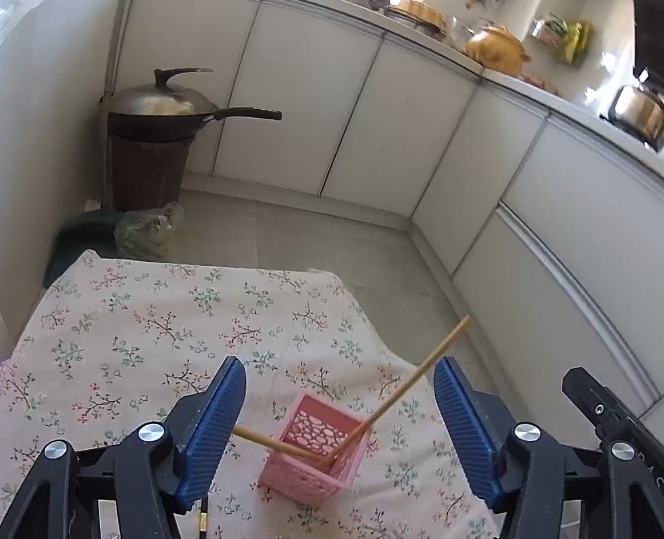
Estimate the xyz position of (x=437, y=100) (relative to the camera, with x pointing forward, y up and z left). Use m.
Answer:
(1.112, 0.602, -0.372)

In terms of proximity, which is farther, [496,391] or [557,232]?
[496,391]

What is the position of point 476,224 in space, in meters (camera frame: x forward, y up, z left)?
(1.062, 0.145, -0.463)

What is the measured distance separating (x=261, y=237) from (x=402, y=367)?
0.75 m

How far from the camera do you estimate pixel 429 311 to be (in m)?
1.11

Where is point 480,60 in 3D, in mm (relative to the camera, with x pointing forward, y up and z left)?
(1009, 744, -519)

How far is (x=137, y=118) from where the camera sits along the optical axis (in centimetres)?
68.0

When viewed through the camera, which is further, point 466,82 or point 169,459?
point 466,82

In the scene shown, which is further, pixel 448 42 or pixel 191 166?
pixel 448 42

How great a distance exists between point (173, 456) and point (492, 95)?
1.29 meters

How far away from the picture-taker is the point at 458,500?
354 millimetres

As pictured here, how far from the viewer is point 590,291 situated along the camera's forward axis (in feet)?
2.13

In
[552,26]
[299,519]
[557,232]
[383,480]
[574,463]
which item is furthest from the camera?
[552,26]

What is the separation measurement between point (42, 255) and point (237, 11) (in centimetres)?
85.0

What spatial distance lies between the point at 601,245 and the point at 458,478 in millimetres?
612

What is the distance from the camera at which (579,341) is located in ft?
2.15

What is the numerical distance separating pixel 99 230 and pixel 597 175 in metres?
1.23

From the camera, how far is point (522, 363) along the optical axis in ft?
2.67

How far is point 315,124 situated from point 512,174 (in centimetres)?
64.8

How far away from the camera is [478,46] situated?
0.99m

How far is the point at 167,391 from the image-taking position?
353mm

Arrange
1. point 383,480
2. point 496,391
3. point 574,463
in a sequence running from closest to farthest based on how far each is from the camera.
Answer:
point 574,463 → point 383,480 → point 496,391

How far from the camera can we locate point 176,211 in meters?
0.90
